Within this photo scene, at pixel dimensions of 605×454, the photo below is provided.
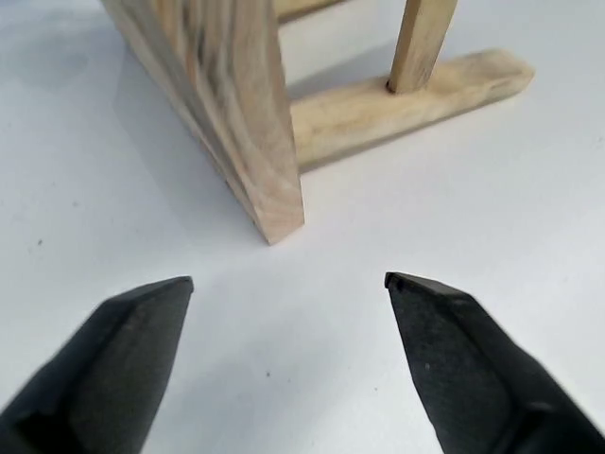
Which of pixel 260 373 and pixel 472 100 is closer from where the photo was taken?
pixel 260 373

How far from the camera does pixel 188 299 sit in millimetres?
102

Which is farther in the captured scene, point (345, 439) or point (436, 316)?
point (345, 439)

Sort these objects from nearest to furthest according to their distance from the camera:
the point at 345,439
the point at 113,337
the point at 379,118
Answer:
the point at 113,337 < the point at 345,439 < the point at 379,118

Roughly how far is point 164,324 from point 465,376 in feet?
0.255

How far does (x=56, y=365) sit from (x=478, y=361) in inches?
3.27

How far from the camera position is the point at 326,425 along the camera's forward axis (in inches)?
5.21

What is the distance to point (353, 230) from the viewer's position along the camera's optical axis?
6.86 inches

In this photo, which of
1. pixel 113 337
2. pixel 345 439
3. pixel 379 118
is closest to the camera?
pixel 113 337

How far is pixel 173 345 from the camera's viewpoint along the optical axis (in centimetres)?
9.1

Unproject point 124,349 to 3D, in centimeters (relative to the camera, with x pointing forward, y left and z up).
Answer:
(6.3, 3.9, -2.2)

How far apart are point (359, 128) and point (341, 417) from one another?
0.538 feet

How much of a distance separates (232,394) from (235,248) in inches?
3.00

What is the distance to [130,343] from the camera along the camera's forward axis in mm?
65

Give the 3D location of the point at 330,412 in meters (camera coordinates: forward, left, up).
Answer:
(0.134, -0.014, -0.077)

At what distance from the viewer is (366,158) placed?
0.198 meters

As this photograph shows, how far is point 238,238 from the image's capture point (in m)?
0.170

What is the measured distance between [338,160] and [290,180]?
0.074m

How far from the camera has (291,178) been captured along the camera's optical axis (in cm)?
13.7

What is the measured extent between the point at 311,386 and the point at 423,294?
0.086 metres

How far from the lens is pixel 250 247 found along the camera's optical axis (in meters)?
0.167

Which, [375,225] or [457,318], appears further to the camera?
[375,225]

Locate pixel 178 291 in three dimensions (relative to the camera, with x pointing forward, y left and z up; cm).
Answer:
(9.3, 4.0, -1.5)
